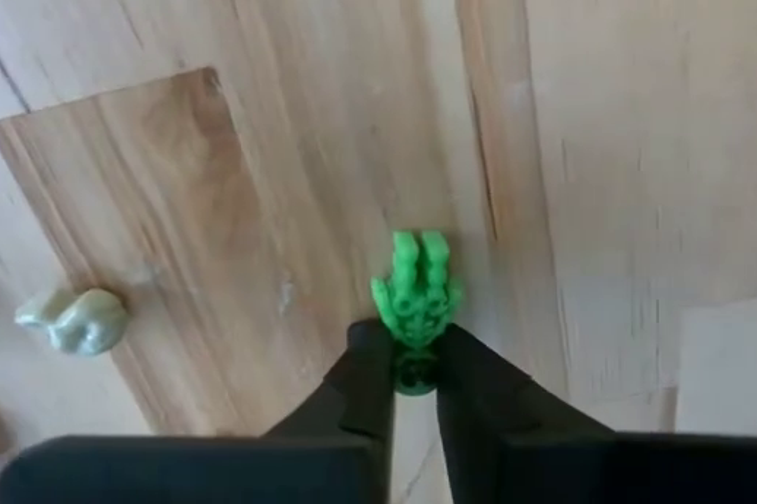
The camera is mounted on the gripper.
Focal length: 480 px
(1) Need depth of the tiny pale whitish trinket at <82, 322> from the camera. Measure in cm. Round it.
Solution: About 10cm.
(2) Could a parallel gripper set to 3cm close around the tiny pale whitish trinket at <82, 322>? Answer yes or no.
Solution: Yes.
